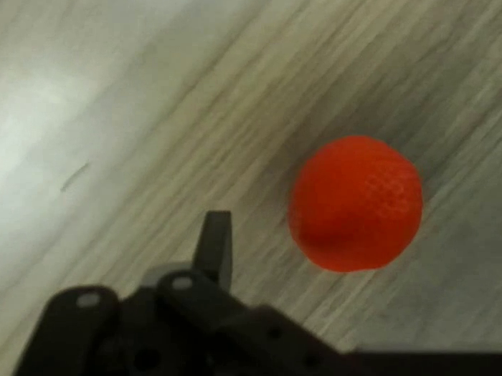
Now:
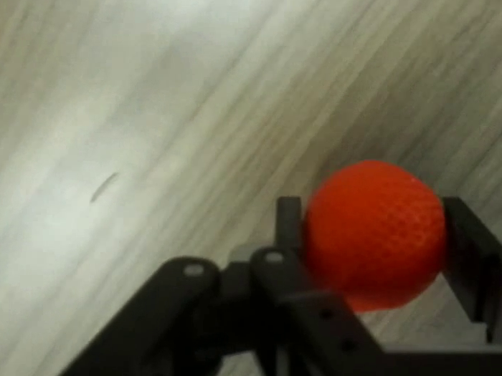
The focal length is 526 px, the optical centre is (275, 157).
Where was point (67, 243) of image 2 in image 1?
[36, 229]
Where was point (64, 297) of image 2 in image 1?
[30, 280]
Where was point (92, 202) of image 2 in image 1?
[63, 189]
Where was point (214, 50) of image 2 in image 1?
[194, 50]
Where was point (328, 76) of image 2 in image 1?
[303, 83]
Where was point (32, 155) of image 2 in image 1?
[2, 141]
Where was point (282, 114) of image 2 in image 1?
[257, 116]
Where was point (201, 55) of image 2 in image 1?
[181, 54]
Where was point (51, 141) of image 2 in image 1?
[22, 128]
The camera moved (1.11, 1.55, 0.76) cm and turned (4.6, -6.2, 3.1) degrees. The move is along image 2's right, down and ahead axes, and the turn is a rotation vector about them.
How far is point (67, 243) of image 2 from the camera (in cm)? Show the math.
Same point in image 1: (36, 229)
Lens distortion: small
Without the rotation = (36, 229) rotated by (-4.6, 6.2, -3.1) degrees = (104, 280)
Parallax in x = 104 − 67 = 37 px
Pixels from centre = 104 − 275 = -171 px
Depth = (focal length × move right − pixels from centre × move ahead) ÷ parallax = (526 × 1.11 − (-171) × 0.76) ÷ 37 = (583.86 − (-129.96)) ÷ 37 = 713.82 ÷ 37 = 19.3 cm
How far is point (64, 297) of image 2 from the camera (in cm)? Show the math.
Same point in image 1: (30, 280)
Lens distortion: small
Without the rotation = (30, 280) rotated by (-4.6, 6.2, -3.1) degrees = (99, 331)
Parallax in x = 99 − 64 = 35 px
Pixels from centre = 99 − 275 = -176 px
Depth = (focal length × move right − pixels from centre × move ahead) ÷ parallax = (526 × 1.11 − (-176) × 0.76) ÷ 35 = (583.86 − (-133.76)) ÷ 35 = 717.62 ÷ 35 = 20.5 cm
